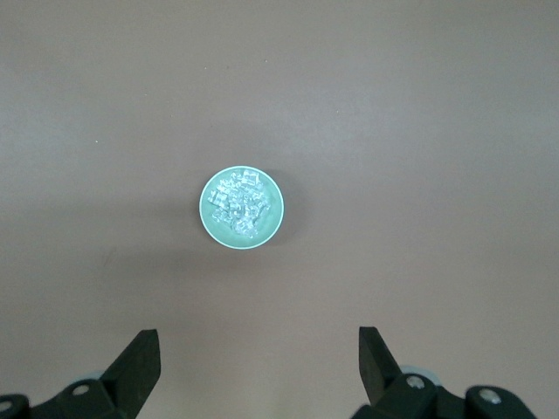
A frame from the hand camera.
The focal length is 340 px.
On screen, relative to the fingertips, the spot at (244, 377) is lower.
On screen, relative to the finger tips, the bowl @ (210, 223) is higher.
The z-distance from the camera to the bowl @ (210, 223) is 21.9 in.
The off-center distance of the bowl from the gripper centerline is 4.1 in left.
